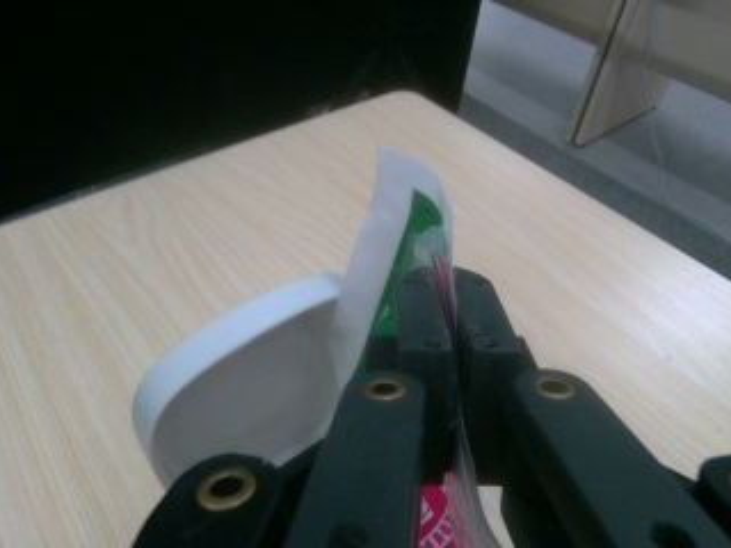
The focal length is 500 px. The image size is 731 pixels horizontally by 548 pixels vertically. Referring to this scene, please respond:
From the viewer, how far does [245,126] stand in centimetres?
94.3

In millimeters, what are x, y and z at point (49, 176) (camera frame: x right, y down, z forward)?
(-463, -143, 751)

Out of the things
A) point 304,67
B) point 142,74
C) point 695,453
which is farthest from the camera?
point 304,67

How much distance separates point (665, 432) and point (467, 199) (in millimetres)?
248

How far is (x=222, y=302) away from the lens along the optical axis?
364mm

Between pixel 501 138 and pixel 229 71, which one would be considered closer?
pixel 229 71

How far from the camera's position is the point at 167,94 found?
0.81 meters

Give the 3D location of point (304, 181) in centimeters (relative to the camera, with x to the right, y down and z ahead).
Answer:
(-5.6, -8.6, 46.8)

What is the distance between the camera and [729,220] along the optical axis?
1511mm

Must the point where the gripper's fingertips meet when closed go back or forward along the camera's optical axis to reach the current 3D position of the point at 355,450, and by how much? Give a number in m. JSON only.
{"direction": "back", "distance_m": 0.053}

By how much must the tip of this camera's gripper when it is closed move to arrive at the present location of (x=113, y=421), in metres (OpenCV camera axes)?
(-0.163, 0.080, 0.187)

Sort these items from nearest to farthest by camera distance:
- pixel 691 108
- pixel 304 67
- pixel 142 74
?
pixel 142 74
pixel 304 67
pixel 691 108

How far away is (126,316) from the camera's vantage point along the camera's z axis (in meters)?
0.35

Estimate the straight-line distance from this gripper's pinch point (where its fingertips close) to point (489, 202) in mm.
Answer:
365

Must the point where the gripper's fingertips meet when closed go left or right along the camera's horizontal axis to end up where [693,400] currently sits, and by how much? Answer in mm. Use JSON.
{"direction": "right", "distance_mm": 201}

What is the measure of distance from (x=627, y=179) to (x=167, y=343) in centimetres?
169.8

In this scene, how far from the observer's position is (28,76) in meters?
0.67

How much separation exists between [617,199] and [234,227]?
1.49 meters

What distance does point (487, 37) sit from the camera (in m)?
2.43

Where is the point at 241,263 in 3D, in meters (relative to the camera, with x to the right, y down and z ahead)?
(-0.096, -0.008, 0.392)

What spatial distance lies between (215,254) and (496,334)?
0.35 m

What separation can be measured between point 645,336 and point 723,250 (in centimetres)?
137.7

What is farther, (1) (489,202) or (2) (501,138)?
(2) (501,138)

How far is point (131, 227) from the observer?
0.42m

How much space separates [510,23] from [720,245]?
1.69m

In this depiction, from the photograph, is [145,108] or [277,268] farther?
[145,108]

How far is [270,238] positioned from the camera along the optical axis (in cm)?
41.2
